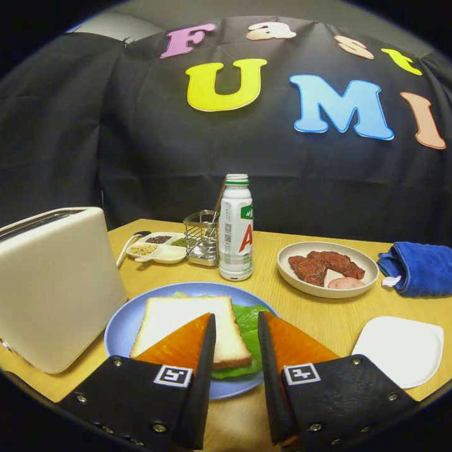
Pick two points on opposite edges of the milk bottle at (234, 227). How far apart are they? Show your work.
Real span ~ 5.8 cm
Edge pixels: (218, 227), (253, 227)
Span in the image = 253 - 218 = 35 px
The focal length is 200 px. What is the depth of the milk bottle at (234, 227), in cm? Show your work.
Depth = focal length * real span / span in the image = 200 * 5.8 / 35 = 33.1 cm
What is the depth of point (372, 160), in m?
0.526
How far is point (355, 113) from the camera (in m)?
0.486
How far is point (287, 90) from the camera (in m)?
0.526
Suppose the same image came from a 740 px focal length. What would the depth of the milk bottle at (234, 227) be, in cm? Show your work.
Depth = focal length * real span / span in the image = 740 * 5.8 / 35 = 122.6 cm
